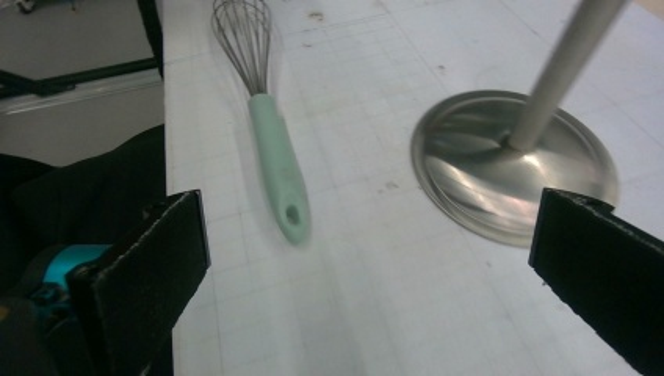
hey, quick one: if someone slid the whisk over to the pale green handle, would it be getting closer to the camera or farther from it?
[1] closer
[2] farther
[1]
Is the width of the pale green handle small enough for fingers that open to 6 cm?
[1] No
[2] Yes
[2]
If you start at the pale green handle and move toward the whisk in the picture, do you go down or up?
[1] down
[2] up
[2]
